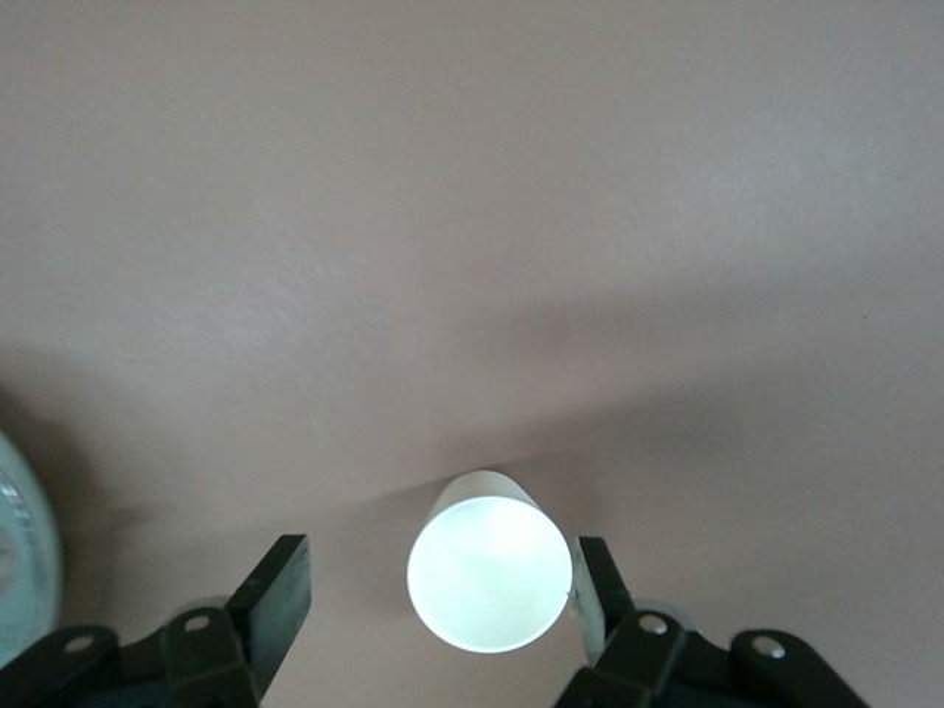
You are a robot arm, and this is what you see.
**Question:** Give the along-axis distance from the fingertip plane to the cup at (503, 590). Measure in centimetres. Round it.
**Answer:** Approx. 10 cm.

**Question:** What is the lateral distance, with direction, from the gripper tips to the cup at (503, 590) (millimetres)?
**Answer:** 23 mm to the right.

